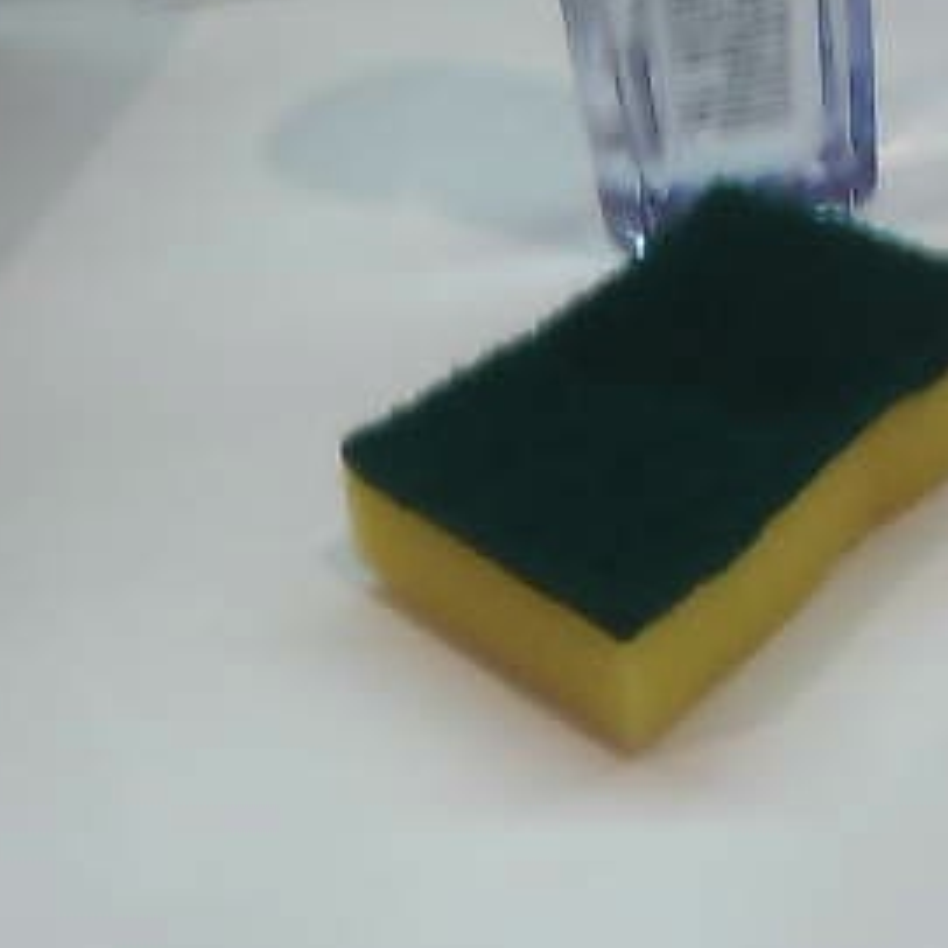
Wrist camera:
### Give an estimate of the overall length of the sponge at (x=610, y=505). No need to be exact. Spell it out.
eleven centimetres

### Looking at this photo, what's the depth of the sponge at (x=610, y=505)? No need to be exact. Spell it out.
twenty-five centimetres

